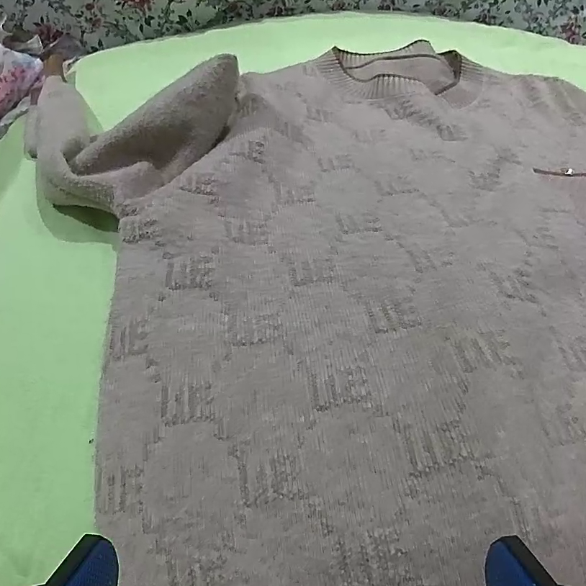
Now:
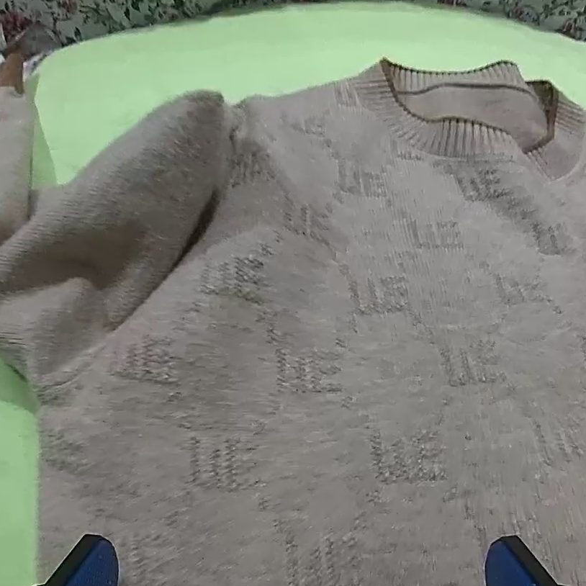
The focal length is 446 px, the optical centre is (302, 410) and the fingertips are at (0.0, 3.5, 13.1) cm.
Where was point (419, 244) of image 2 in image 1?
[360, 140]
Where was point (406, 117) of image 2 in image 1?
[351, 81]
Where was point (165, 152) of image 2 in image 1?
[205, 85]
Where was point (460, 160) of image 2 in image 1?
[386, 99]
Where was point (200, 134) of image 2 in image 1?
[225, 77]
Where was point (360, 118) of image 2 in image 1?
[319, 83]
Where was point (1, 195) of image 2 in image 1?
[75, 128]
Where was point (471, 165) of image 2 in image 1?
[393, 100]
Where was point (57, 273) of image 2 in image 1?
[128, 160]
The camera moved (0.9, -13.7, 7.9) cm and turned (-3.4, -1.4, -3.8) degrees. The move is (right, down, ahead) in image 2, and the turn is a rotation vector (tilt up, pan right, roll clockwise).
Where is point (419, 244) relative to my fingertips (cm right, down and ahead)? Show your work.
Same point in image 1: (360, 140)
Lens distortion: too large to triangulate
Depth by eye ≈ 19.6 cm
Right of the camera ≈ 5.6 cm
Down from the camera ≈ -7.9 cm
Offset = (right, down, depth) − fingertips = (5.6, -7.9, 19.6) − (0.0, 3.5, 13.1) = (5.6, -11.4, 6.5) cm
Between the fingers? no
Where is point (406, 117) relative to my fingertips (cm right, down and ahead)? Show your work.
Same point in image 1: (351, 81)
Lens distortion: too large to triangulate
Depth by eye ≈ 22.8 cm
Right of the camera ≈ 6.5 cm
Down from the camera ≈ -18.1 cm
Offset = (right, down, depth) − fingertips = (6.5, -18.1, 22.8) − (0.0, 3.5, 13.1) = (6.5, -21.6, 9.7) cm
Between the fingers? no
